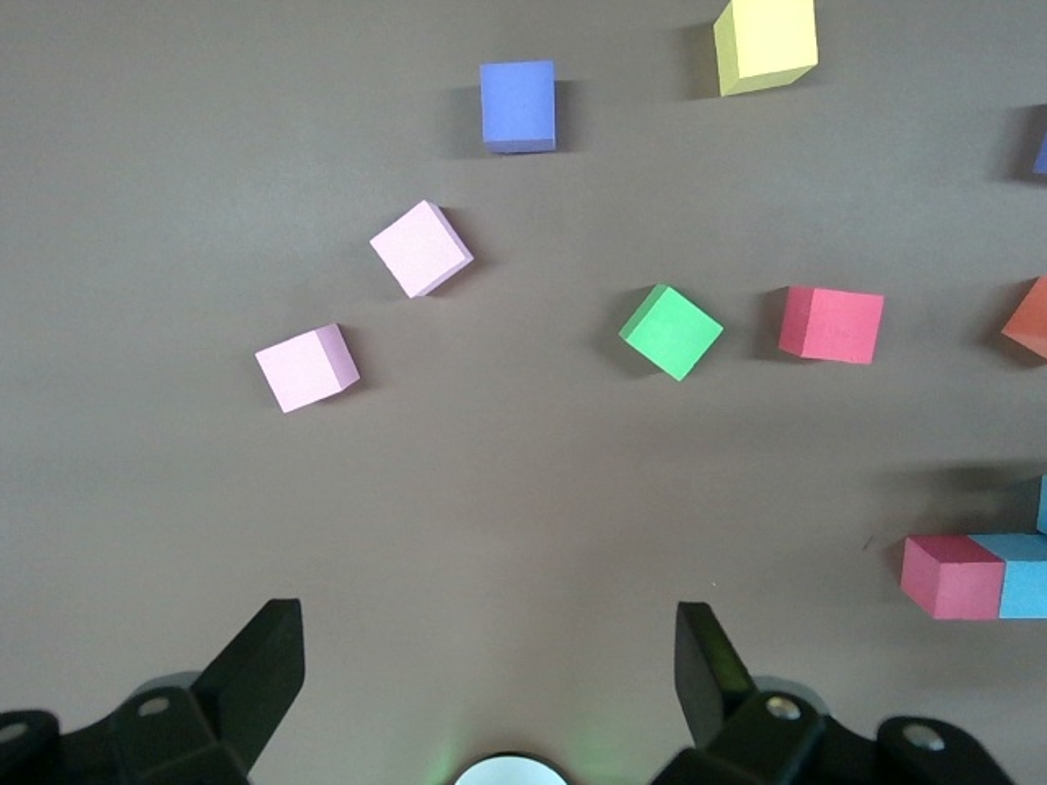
Starting at the pink block at 422,252 in the picture, which direction, left or right, leads horizontally to the reddish-pink block at 951,576?
=> right
To tow the pink block at 422,252 farther from the light blue block at 1023,601, which way should the robot drag it, right or left?
=> left
If the robot turns its camera a little to the left, does the reddish-pink block at 951,576 move toward the middle of the view?
=> no
Which of the light blue block at 1023,601 or the pink block at 422,252 sits with a smaller gap to the image's upper border?
=> the pink block
